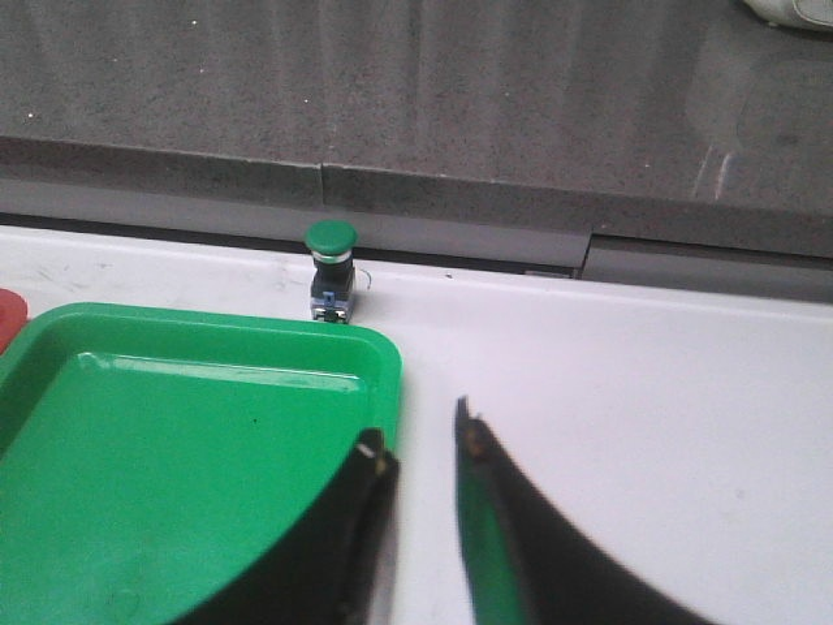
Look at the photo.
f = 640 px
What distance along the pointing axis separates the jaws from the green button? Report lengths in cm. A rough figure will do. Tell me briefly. About 36 centimeters.
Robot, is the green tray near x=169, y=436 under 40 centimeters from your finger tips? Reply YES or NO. YES
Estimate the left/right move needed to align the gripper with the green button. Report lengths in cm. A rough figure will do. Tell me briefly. 7 centimeters left to line up with the green button.
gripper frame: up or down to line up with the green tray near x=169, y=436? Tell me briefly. You'd move down.
